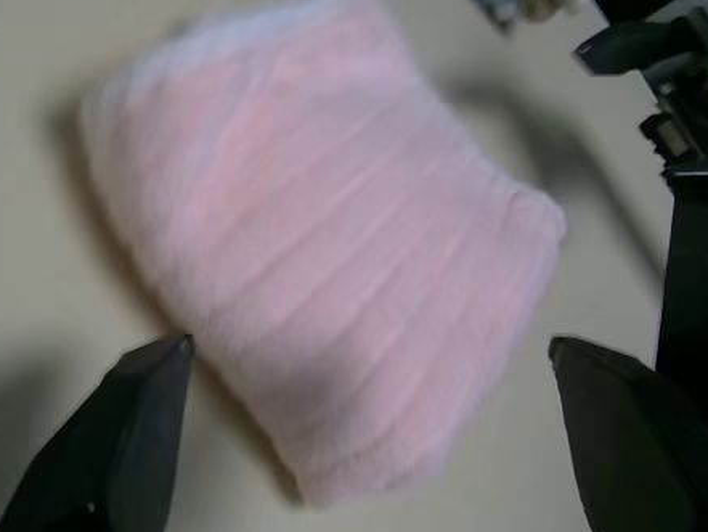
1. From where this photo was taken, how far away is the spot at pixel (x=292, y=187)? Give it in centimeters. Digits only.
19.4
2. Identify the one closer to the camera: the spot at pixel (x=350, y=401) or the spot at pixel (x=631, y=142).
spot at pixel (x=350, y=401)
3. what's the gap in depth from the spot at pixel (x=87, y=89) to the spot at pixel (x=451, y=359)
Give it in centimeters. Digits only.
2.8
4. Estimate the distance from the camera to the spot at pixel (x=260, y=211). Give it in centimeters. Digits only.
18.2
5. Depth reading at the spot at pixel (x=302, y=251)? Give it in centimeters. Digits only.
18.6
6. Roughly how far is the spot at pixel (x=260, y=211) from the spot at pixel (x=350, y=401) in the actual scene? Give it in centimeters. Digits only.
6.0
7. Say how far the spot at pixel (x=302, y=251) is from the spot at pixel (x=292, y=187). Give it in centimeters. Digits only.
2.1
